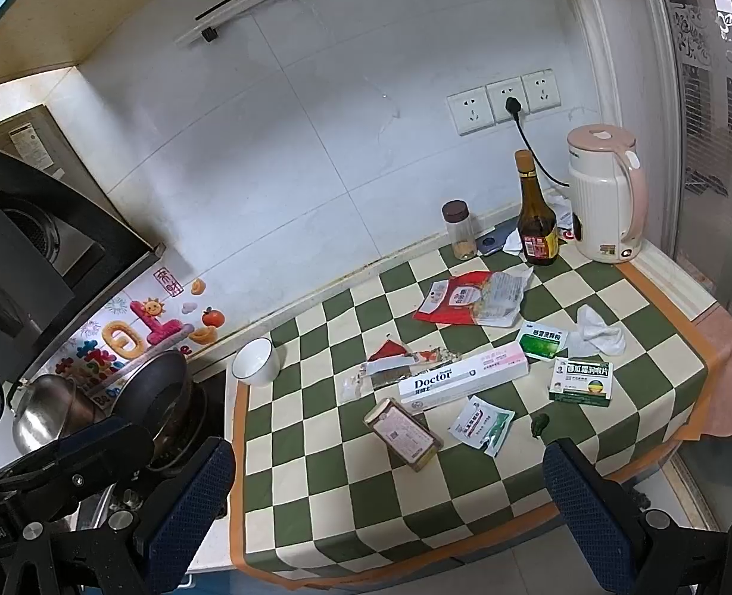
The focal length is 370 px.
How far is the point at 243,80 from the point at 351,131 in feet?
0.770

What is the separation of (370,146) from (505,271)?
0.370 m

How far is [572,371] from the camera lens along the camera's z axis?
0.480 metres

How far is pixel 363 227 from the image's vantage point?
31.72 inches

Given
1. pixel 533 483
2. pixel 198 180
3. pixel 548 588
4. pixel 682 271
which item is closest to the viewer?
pixel 533 483

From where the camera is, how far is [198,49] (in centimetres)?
52.1

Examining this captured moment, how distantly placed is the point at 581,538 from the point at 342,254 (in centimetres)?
79.1

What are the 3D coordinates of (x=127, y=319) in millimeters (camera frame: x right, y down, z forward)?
(-636, 41, 840)

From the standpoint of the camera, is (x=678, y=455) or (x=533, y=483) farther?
(x=678, y=455)

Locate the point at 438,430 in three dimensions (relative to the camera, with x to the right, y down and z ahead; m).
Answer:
(0.110, 0.202, 0.535)

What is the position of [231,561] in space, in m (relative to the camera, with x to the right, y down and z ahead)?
(-0.247, 0.452, 0.497)

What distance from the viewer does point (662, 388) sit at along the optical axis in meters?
0.402

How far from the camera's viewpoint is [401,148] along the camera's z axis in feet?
2.338

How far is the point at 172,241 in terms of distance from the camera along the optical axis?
0.741m

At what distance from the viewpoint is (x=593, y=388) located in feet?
1.455

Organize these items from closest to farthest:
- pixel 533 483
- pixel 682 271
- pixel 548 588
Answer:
pixel 533 483, pixel 682 271, pixel 548 588

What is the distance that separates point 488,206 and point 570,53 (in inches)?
17.21

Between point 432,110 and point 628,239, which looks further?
point 432,110

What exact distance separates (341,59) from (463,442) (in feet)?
2.258

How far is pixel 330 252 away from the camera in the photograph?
0.830 meters

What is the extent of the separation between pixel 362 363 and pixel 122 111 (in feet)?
2.319

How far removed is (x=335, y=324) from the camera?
822 mm

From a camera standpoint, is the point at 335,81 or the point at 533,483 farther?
the point at 335,81
